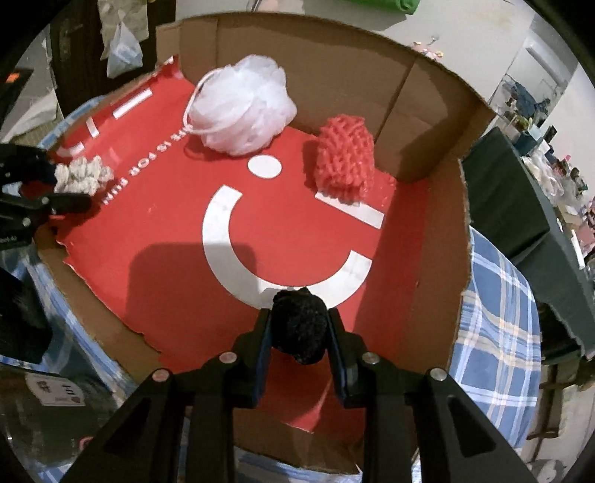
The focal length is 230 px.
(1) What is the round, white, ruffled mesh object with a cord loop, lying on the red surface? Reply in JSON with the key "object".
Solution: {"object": "bath pouf"}
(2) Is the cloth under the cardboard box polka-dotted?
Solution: No, it's checked.
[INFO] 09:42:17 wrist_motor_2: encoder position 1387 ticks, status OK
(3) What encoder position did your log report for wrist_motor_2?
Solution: The log reported an encoder position of 1387 ticks for wrist_motor_2.
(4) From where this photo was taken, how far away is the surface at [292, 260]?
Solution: 16.2 centimetres.
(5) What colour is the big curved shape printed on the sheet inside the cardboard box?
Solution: The big curved shape is white.
